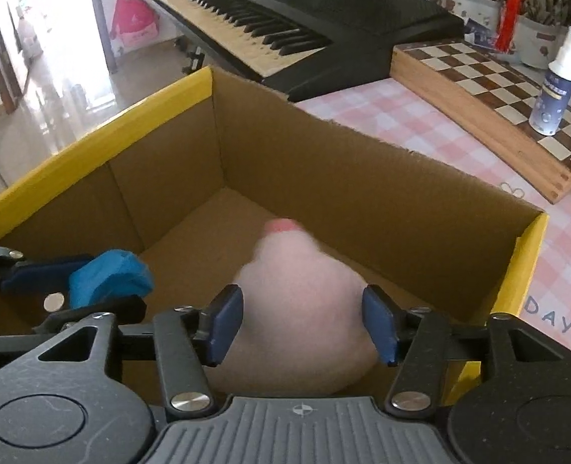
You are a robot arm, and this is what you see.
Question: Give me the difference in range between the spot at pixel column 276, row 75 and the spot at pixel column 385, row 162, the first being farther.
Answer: 26.3 cm.

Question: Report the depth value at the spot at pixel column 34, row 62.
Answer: 256.7 cm.

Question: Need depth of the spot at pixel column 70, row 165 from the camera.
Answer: 19.7 cm.

